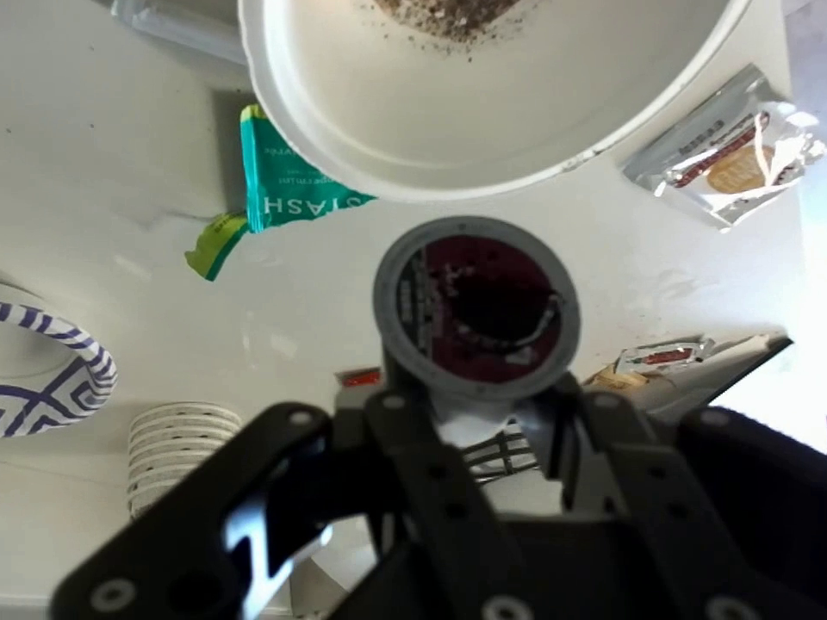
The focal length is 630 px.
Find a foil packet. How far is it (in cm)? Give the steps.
Position in the image: (657, 358)
Edge pixels: (615, 364), (710, 351)
Size in the image = sqrt((710 - 615)^2 + (364 - 351)^2) = 96 px
True size ≈ 7.6 cm
Distance = focal length * true size / size in the image = 630 * 7.6 / 96 = 49.9 cm
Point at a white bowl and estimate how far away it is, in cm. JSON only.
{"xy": [428, 119], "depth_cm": 25.1}
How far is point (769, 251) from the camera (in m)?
0.41
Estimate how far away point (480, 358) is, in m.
0.14
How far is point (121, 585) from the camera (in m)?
0.08
